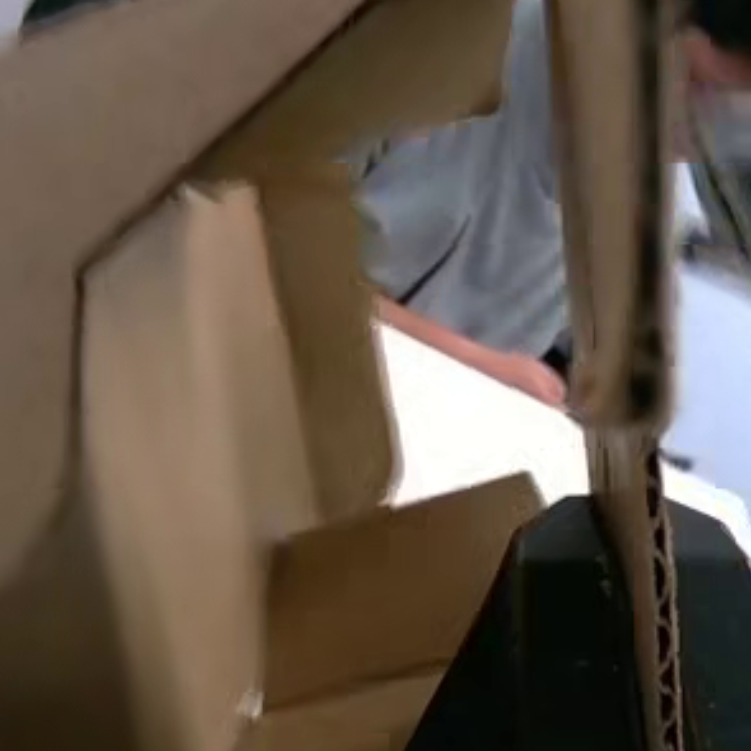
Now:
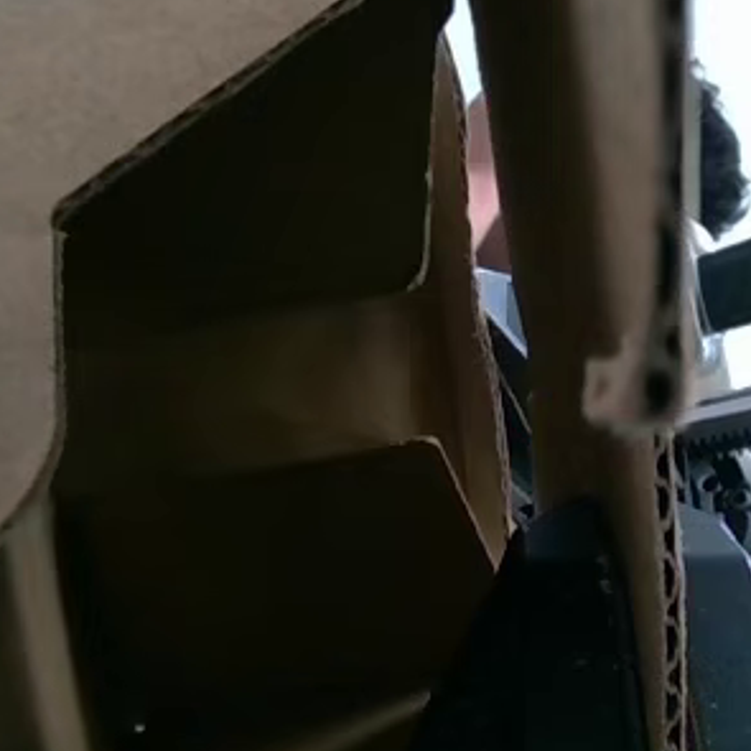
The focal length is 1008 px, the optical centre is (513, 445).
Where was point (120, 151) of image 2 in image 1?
on the gripper
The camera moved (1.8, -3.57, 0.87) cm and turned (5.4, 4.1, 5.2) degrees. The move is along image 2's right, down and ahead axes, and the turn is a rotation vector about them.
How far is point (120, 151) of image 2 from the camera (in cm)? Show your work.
Same point in image 1: it moves with the camera, so can't triangulate
Depth by eye ≈ 5.5 cm
